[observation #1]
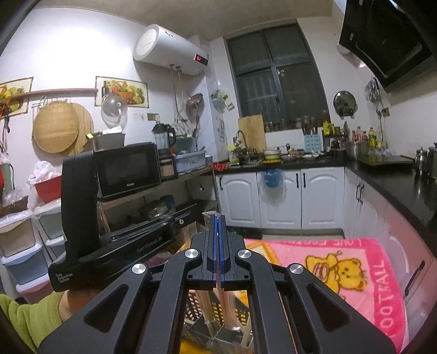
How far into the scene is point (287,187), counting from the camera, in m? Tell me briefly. It's roughly 1.40 m from the lens.
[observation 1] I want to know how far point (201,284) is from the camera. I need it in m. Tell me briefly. Approximately 0.07 m.
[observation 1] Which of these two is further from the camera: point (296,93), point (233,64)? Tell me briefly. My answer is point (233,64).
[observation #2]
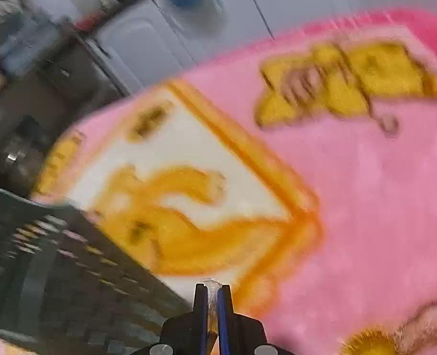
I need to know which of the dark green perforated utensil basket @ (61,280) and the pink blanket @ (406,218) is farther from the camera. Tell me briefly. The pink blanket is deeper.
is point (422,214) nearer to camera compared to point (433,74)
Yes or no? Yes
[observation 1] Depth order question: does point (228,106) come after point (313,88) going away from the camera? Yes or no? Yes
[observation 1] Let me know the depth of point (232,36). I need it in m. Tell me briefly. Roughly 1.82 m from the viewpoint.
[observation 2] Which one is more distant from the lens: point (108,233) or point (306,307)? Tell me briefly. It's point (108,233).
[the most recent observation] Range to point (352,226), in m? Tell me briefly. Around 0.19 m.
